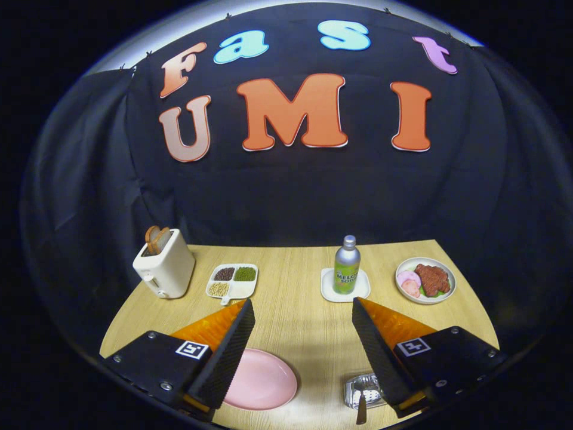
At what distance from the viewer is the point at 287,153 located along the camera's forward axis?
0.63 meters

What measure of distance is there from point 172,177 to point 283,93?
2.031ft

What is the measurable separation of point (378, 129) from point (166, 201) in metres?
0.97

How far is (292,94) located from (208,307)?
77.0 centimetres

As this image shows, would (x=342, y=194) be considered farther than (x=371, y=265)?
Yes

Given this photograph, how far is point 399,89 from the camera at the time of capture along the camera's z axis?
427mm

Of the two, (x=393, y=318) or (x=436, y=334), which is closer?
(x=436, y=334)

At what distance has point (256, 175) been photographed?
27.11 inches

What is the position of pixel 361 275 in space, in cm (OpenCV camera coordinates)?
(21.1, 19.7, 50.1)

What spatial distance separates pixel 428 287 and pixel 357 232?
39.0cm

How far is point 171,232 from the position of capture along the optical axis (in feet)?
1.86

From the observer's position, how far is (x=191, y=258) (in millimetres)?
612

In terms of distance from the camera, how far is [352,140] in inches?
22.19

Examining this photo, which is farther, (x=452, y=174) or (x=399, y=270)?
(x=452, y=174)

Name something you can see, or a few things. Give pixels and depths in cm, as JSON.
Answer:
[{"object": "light wooden table", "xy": [298, 310], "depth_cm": 43.2}, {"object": "black cloth wall", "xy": [298, 197], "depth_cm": 70.3}]

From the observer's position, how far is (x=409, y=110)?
0.46 metres

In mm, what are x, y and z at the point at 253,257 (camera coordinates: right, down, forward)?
(-115, 167, 662)

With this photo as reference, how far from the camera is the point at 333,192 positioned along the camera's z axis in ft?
2.19
